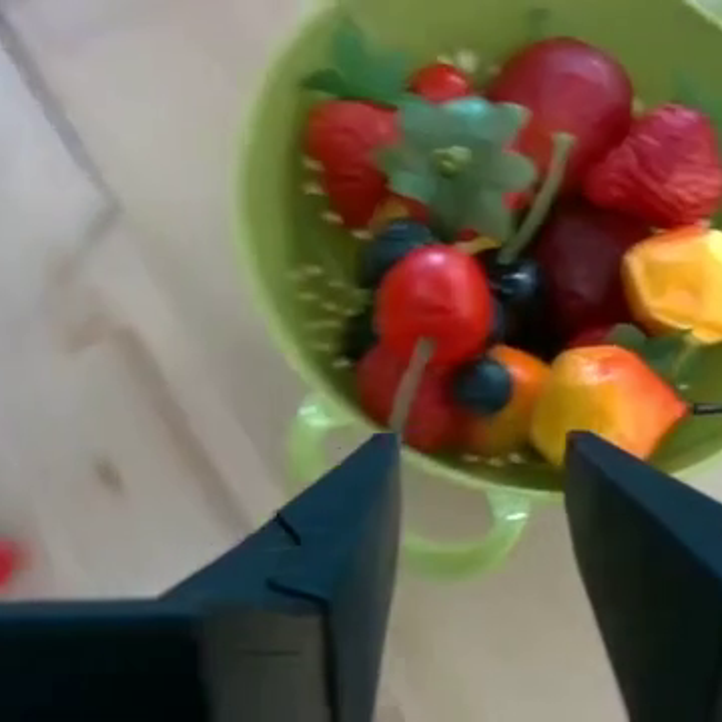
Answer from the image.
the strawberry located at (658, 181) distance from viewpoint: 6.3 inches.
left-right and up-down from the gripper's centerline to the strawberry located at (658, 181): 1.8 inches to the right and 1.6 inches up.
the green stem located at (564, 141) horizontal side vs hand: Right.
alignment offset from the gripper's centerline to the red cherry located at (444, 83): 0.3 inches to the left and 2.5 inches up.
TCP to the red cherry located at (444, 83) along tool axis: 4.0 inches.
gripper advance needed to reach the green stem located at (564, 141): 3.1 inches.
